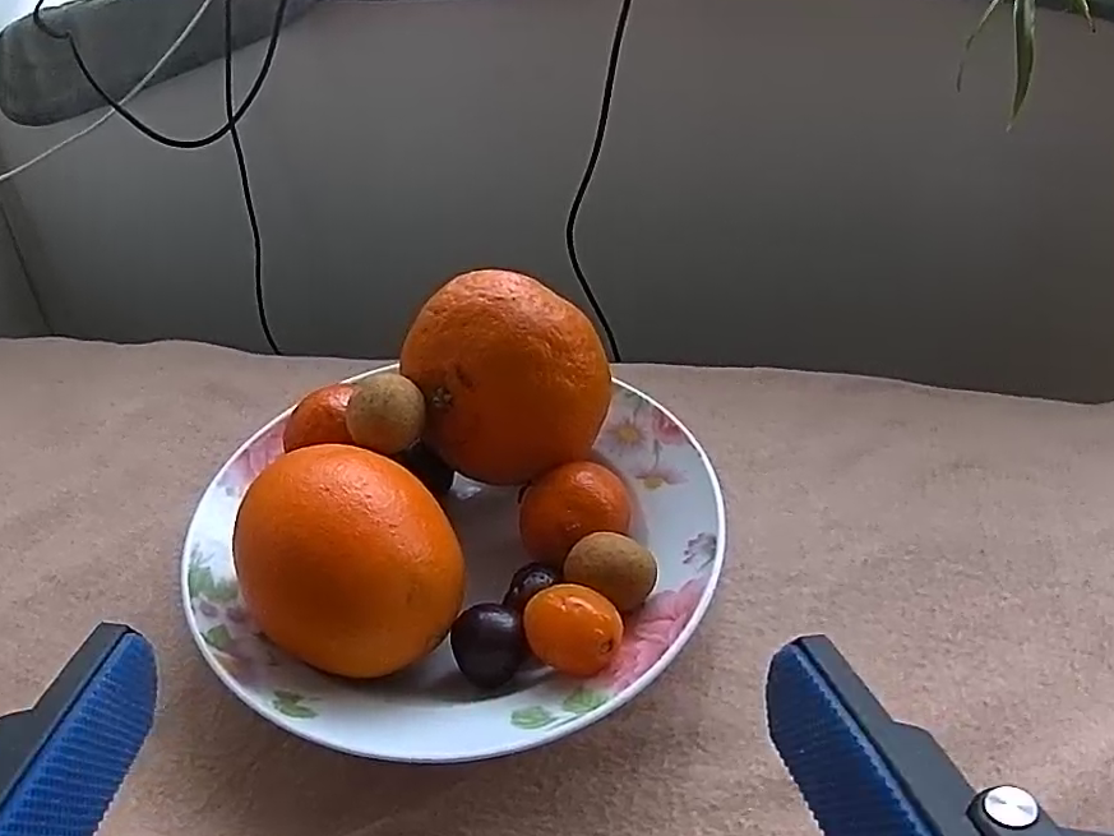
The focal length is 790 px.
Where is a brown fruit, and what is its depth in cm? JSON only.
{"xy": [616, 567], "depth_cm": 22.1}
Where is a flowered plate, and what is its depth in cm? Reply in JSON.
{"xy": [419, 716], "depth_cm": 21.0}
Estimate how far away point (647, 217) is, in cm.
45.3
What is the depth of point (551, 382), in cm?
24.7
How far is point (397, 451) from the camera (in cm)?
25.2
